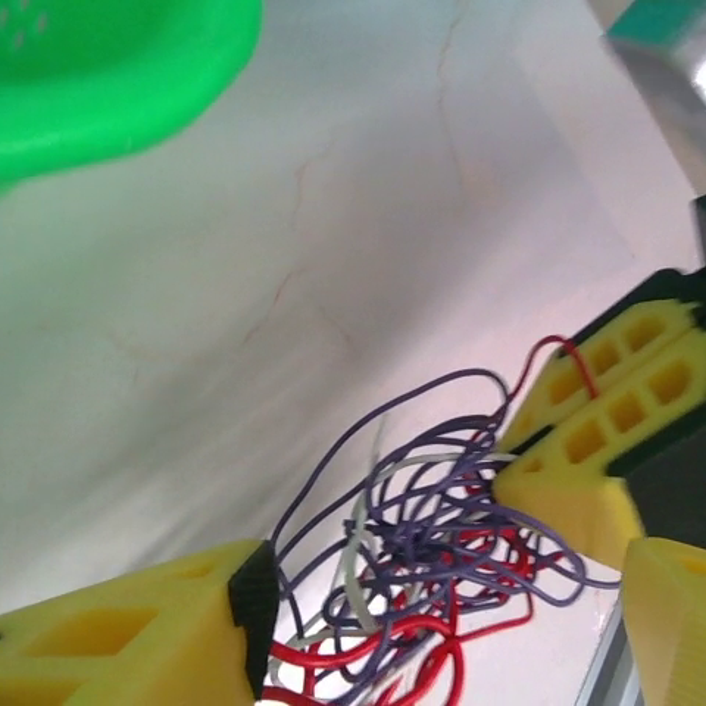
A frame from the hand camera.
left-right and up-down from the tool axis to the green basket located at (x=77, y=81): 6.6 centimeters to the left / 7.1 centimeters up.
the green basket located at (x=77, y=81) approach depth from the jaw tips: 4.2 centimeters.
